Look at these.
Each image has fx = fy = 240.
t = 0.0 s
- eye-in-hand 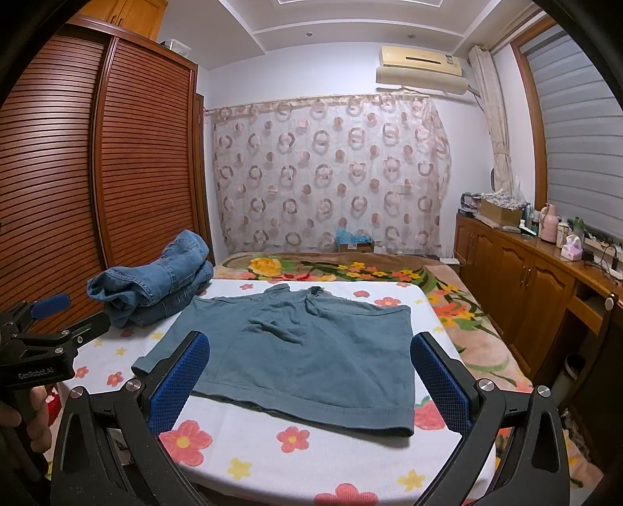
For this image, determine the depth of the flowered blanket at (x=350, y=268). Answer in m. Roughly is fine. ~1.4 m
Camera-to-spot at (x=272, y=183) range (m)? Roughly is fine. ~2.1 m
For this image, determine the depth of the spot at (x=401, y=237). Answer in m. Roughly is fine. ~2.1 m
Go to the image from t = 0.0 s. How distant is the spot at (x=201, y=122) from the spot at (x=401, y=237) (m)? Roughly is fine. ~2.0 m
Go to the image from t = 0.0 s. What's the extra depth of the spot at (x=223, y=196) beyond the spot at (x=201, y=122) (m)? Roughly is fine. ~0.6 m
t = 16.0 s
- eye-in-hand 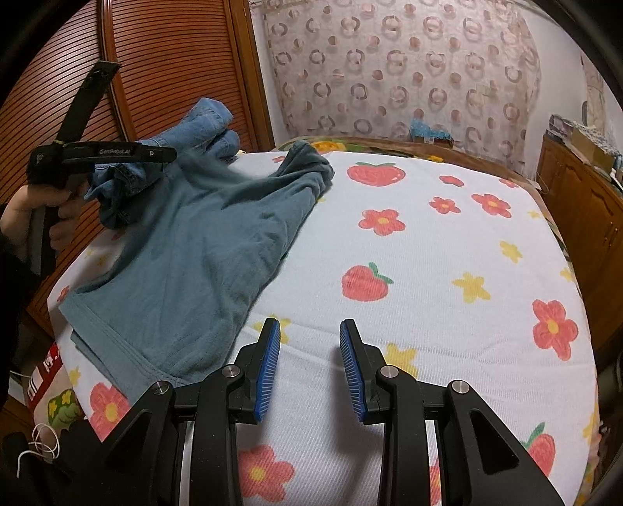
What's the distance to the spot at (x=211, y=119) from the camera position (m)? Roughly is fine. ~0.3 m
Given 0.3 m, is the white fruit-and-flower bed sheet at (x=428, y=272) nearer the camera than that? yes
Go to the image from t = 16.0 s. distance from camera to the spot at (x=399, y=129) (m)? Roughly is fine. ~1.6 m
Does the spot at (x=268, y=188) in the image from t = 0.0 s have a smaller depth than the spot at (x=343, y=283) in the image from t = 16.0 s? no
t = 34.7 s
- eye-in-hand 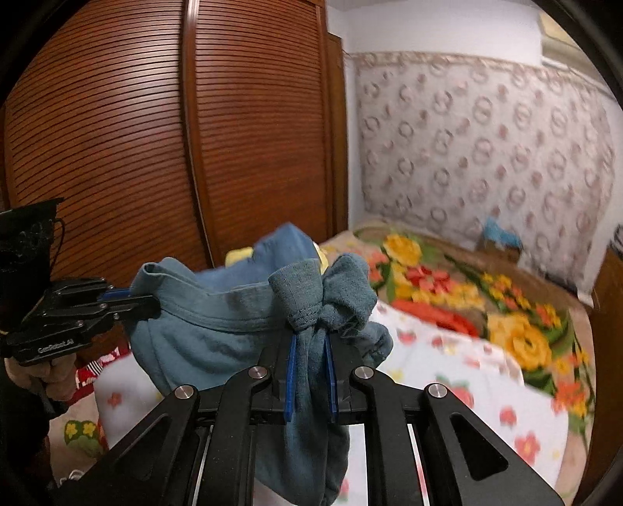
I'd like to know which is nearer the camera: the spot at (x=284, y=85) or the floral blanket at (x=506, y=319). the floral blanket at (x=506, y=319)
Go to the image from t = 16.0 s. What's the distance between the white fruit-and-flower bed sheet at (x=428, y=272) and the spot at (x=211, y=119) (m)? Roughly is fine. ~0.4 m
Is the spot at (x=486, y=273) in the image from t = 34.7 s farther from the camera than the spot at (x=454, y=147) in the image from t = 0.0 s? no
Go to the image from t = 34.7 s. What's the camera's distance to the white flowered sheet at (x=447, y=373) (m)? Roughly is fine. ~0.3 m
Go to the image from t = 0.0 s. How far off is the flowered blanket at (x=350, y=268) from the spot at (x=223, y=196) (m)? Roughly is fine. ~1.6 m
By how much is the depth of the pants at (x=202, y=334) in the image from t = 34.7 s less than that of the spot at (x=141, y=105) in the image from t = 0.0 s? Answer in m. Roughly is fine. 0.6 m
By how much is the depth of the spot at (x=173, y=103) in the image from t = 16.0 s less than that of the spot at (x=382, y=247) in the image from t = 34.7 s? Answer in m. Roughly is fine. 0.4 m
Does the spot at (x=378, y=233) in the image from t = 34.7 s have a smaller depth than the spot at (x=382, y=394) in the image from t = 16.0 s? no
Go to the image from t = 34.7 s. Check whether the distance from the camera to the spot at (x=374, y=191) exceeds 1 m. yes
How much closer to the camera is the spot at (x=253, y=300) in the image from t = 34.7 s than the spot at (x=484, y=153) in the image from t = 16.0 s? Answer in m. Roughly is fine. 1.2 m
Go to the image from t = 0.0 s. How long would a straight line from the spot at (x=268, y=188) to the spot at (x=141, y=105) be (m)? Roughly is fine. ~1.5 m
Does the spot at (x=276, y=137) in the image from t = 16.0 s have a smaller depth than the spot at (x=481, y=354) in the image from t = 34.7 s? no
